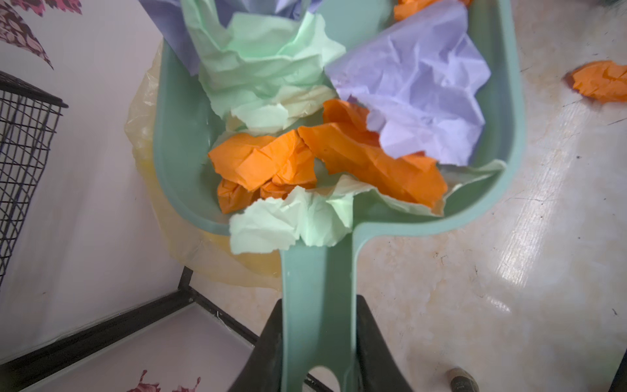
how far ahead along the gripper direction is the paper scraps at (271, 67)
=> 41 mm
Give the up/down error between the gripper's forward axis and the paper scraps at (271, 67), measured in the wrist camera view.
=> Up by 89 mm
Is the paper scraps at (271, 67) left or right of the robot hand?
=> Left
